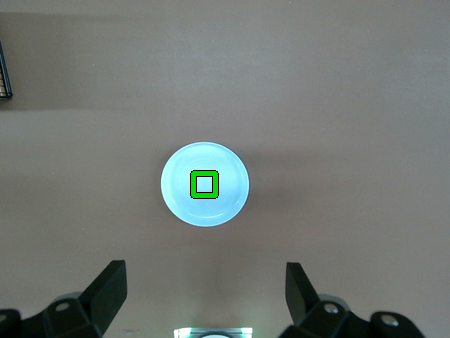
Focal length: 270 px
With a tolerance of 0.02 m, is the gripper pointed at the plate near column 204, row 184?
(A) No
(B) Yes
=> A
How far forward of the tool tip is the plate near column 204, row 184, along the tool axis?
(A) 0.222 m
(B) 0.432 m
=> B
